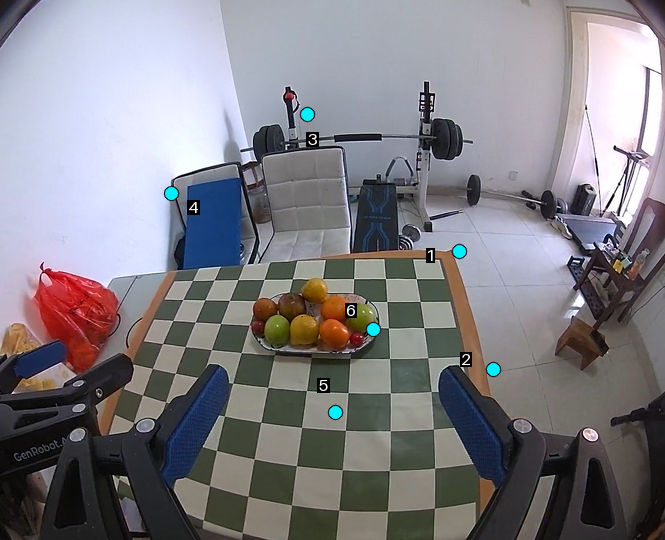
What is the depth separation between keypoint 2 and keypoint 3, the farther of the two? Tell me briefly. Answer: 0.89m behind.
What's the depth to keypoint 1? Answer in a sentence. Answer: It's about 1.84m away.
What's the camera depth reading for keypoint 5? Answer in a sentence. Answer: It's roughly 0.46m from the lens.
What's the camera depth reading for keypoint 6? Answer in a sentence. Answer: I'd estimate 0.56m.
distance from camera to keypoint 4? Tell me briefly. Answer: About 1.26m from the camera.
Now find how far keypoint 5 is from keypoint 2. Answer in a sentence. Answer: It comes to 1.10m.
